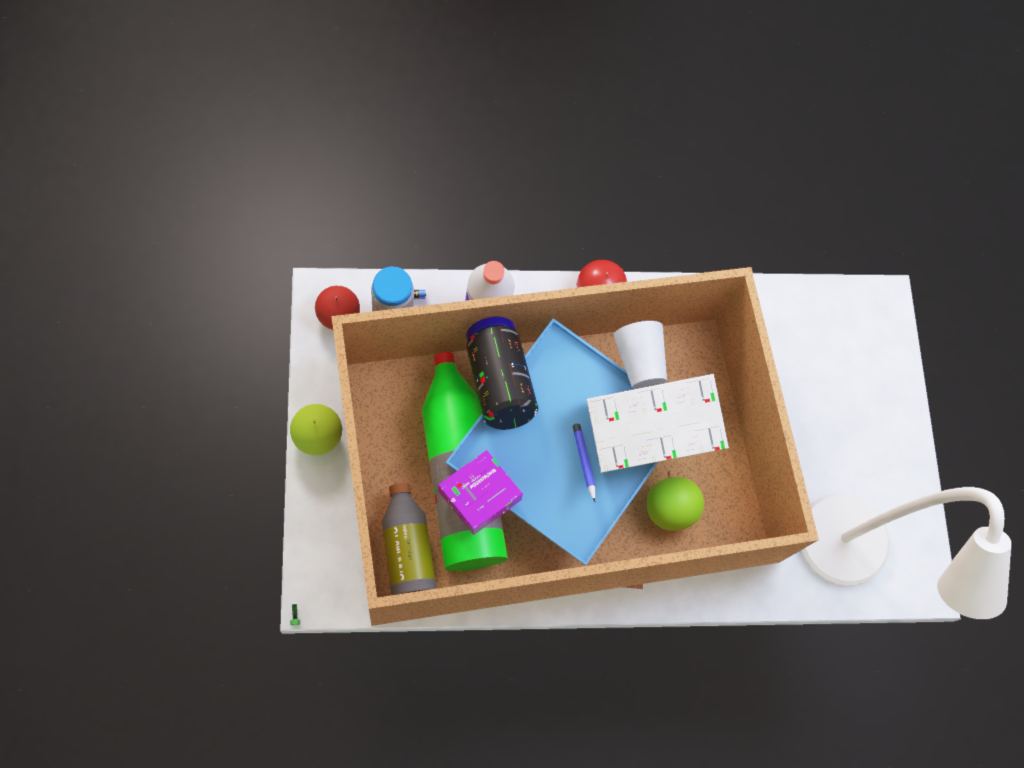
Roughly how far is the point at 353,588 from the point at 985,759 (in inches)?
55.41

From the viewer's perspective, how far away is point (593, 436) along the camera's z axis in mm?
1639

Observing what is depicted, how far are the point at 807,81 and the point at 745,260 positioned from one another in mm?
510

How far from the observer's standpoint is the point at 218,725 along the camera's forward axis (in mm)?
2191

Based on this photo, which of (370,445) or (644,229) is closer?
(370,445)

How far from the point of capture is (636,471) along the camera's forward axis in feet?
5.355

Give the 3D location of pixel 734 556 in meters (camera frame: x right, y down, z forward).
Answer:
(0.299, 0.232, 1.568)

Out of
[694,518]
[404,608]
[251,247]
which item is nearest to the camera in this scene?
[404,608]

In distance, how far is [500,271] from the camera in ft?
5.378

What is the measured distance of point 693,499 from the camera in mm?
1648

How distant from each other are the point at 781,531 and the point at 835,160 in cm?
134.2

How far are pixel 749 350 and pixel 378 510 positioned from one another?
58.4cm

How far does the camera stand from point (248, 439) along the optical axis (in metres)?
2.373

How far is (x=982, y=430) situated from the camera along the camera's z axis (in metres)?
2.531

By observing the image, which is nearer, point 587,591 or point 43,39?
point 587,591

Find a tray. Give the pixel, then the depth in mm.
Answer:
(554, 448), 1633 mm

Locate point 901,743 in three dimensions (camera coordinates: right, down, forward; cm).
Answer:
(76.7, 70.8, 229.8)

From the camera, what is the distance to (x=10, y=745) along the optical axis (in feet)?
7.040
